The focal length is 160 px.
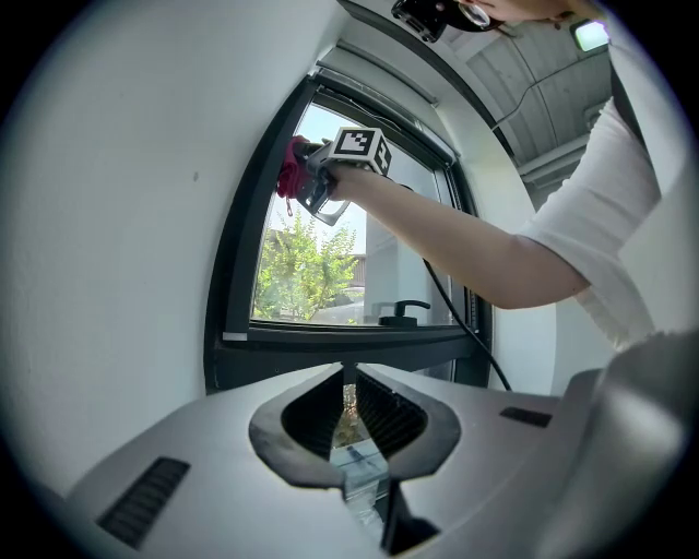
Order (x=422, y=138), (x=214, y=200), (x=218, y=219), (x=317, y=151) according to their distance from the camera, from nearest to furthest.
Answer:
(x=214, y=200)
(x=218, y=219)
(x=317, y=151)
(x=422, y=138)

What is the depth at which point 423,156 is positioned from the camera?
609mm

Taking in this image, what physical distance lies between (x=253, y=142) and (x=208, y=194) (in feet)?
0.471

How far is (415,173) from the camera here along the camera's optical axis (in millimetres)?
674

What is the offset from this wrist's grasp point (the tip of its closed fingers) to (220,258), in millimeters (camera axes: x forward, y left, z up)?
(57, 160, 82)

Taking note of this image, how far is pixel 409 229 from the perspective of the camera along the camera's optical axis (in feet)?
0.636

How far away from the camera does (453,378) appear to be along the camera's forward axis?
1.706 feet

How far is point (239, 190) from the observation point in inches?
7.19

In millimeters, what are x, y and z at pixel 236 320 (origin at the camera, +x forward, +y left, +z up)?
(187, 144, -50)

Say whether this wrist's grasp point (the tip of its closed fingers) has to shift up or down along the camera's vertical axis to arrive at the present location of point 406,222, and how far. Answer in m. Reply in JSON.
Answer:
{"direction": "up", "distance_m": 0.128}

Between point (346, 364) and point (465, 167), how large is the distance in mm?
966

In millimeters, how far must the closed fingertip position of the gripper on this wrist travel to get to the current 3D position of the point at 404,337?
240

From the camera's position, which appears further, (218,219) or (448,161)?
(448,161)

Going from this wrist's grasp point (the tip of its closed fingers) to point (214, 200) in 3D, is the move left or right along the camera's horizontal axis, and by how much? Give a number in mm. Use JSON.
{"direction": "left", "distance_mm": 135}

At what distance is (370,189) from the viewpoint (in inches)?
7.98

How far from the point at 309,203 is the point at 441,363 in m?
0.489

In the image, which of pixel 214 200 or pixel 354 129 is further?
pixel 354 129

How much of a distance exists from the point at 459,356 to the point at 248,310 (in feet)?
1.866

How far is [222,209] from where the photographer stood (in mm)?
147

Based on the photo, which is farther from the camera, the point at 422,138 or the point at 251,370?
the point at 422,138

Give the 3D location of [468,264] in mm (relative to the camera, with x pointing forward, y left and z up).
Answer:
(169, -144, 20)

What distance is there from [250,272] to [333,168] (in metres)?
0.198

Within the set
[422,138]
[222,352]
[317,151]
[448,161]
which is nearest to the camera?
[222,352]

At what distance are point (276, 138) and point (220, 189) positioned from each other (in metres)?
0.222

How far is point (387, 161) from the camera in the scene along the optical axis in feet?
0.728

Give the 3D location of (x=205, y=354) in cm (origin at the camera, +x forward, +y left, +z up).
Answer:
(14.2, 16.0, -8.2)

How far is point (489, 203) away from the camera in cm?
50.7
